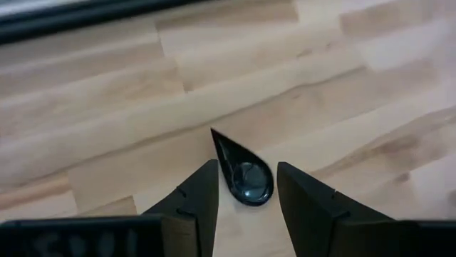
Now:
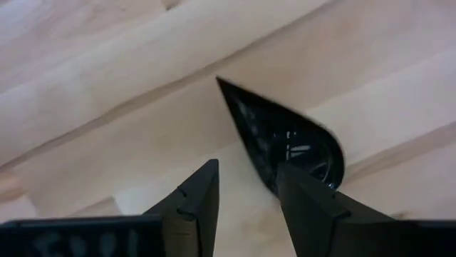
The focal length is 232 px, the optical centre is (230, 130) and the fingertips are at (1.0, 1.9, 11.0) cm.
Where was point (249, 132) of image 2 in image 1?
[224, 160]
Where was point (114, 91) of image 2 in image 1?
[146, 129]
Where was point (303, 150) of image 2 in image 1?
[252, 173]
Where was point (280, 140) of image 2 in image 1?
[240, 167]
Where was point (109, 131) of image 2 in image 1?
[137, 153]
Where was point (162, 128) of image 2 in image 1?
[172, 155]
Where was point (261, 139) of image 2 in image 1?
[231, 165]
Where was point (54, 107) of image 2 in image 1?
[105, 135]
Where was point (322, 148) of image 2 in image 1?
[262, 174]
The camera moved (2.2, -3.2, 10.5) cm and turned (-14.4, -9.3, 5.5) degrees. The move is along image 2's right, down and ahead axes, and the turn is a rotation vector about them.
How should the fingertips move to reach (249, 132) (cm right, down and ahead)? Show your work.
Same point in image 1: (224, 160)
Lens distortion: small
Without the rotation = (224, 160) rotated by (14.4, 9.3, -5.5) degrees = (262, 100)
Disparity in y = 100 − 132 = -32 px
Pixels from centre = 100 − 130 = -30 px
Depth = (focal length × move down − pixels from centre × move ahead) ÷ disparity = (232 × (-3.2) − (-30) × 10.5) ÷ (-32) = (-742.4 − (-315)) ÷ (-32) = -427.4 ÷ (-32) = 13.4 cm
Right of the camera = (x − centre x) × depth ÷ focal length = (249 − 230) × 13.4 ÷ 232 = 1.1 cm
Down from the camera = (y − centre y) × depth ÷ focal length = (132 − 130) × 13.4 ÷ 232 = 0.1 cm
Offset = (right, down, depth) − fingertips = (1.1, 0.1, 13.4) − (1.0, 1.9, 11.0) = (0.1, -1.8, 2.4) cm
Would closing now pinch that exact spot? no
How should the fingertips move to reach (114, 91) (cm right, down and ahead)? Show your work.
Same point in image 1: (146, 129)
Lens distortion: small
Without the rotation = (146, 129) rotated by (14.4, 9.3, -5.5) degrees = (182, 77)
Disparity in x = 182 − 114 = 68 px
Pixels from centre = 182 − 230 = -48 px
Depth = (focal length × move right − pixels from centre × move ahead) ÷ disparity = (232 × 2.2 − (-48) × 10.5) ÷ 68 = (510.4 − (-504)) ÷ 68 = 1014.4 ÷ 68 = 14.9 cm
Right of the camera = (x − centre x) × depth ÷ focal length = (114 − 230) × 14.9 ÷ 232 = -7.5 cm
Down from the camera = (y − centre y) × depth ÷ focal length = (91 − 130) × 14.9 ÷ 232 = -2.5 cm
Offset = (right, down, depth) − fingertips = (-7.5, -2.5, 14.9) − (1.0, 1.9, 11.0) = (-8.5, -4.4, 3.9) cm
Would closing now pinch that exact spot? no
